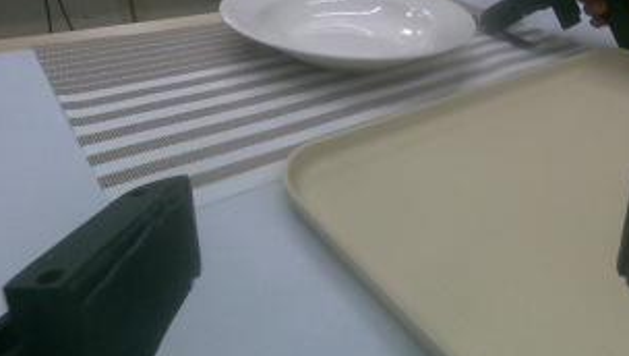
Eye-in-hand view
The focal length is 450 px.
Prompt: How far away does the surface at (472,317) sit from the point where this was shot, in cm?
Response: 17.0cm

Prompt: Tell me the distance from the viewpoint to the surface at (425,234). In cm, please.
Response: 20.6cm

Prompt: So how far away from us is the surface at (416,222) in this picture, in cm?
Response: 21.3cm

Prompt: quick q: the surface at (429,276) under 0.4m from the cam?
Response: yes

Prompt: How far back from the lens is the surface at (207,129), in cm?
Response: 28.1cm

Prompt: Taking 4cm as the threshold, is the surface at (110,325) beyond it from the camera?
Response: yes

